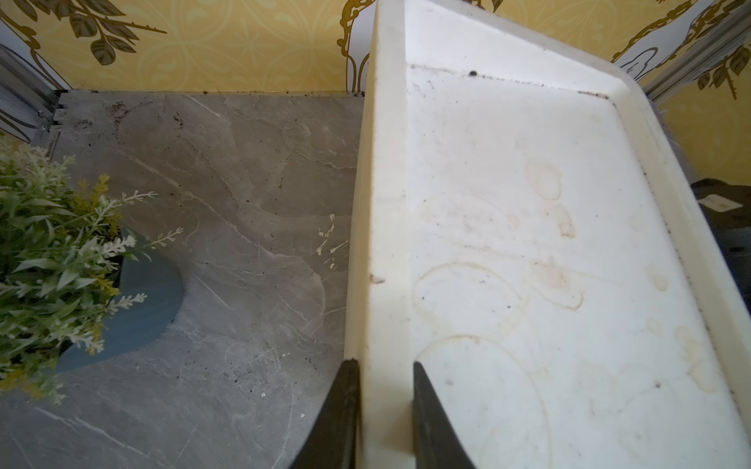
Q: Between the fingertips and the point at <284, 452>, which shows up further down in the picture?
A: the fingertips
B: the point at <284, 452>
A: B: the point at <284, 452>
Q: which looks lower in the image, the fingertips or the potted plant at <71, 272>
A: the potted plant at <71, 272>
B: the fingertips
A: B: the fingertips
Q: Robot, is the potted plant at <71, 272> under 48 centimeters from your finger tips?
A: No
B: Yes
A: B: Yes
